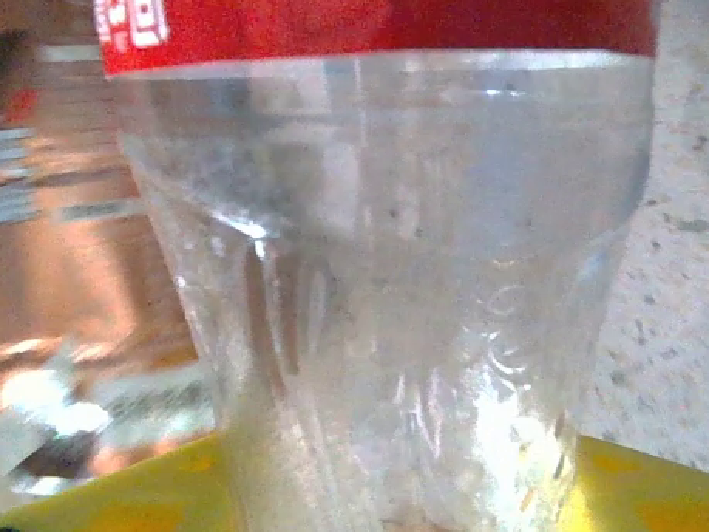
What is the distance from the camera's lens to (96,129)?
0.381 ft

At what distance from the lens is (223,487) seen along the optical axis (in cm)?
7.5

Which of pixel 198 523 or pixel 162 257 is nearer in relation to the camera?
pixel 198 523

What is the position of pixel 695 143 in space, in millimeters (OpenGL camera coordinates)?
(83, 30, -140)

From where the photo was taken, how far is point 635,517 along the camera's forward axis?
6.4 cm

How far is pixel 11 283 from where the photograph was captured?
120 millimetres

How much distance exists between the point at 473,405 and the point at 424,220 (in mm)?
22

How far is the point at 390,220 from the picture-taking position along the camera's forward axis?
0.070m

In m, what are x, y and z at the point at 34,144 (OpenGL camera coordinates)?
(-0.060, 0.023, -0.116)

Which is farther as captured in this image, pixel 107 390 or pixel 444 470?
pixel 107 390

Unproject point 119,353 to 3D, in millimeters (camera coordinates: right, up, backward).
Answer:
(-44, -16, -117)

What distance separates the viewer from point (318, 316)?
6.9 centimetres

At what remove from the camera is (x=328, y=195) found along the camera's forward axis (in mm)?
70

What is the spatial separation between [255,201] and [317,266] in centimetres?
1.0

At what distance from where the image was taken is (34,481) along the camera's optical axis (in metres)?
0.128

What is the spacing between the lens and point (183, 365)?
0.119 meters

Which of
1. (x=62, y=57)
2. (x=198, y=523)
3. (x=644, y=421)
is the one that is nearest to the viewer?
(x=198, y=523)

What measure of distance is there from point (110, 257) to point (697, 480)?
0.335ft

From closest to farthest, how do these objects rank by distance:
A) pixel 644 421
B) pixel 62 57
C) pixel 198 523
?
pixel 198 523 → pixel 62 57 → pixel 644 421

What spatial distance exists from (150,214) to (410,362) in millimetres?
70

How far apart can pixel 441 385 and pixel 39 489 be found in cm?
9.9

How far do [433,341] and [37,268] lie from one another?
84 millimetres

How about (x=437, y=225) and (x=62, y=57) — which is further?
(x=62, y=57)
